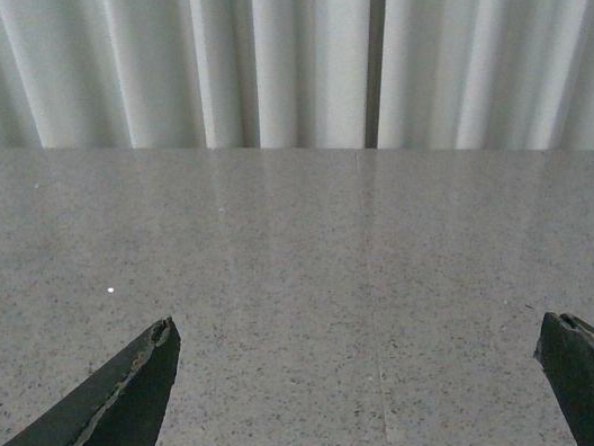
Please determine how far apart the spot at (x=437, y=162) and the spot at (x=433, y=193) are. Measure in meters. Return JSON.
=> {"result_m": 0.101}
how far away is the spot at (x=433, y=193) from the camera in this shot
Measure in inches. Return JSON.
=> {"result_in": 20.8}
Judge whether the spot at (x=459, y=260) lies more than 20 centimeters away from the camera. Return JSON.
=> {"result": true}
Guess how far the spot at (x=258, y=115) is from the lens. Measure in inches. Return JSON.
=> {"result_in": 27.5}
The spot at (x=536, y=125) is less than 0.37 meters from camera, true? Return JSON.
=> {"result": false}
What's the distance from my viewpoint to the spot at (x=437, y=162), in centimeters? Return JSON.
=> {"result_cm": 61.2}
